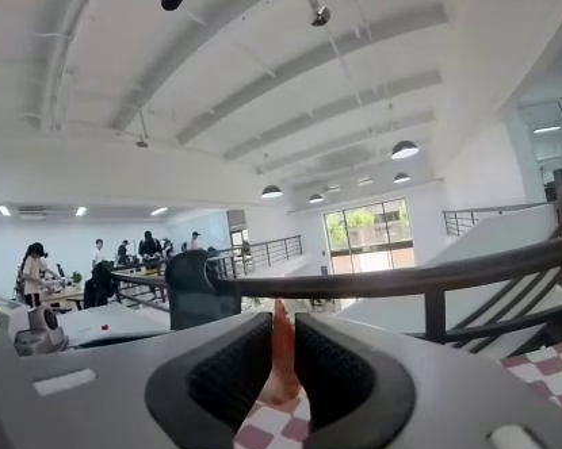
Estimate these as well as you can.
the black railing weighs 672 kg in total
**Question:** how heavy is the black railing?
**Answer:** 672 kg

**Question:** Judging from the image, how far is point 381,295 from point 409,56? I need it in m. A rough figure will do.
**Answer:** Looks like 3.9 m.

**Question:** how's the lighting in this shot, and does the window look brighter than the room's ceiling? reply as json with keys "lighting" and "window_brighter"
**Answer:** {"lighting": "bright", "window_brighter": true}

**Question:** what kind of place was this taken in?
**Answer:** it's a big white indoor workspace with a high beamed ceiling and railings.

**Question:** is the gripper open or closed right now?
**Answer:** mostly closed, holding something

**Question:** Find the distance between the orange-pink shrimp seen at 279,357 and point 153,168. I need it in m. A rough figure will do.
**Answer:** approx 4.8 m

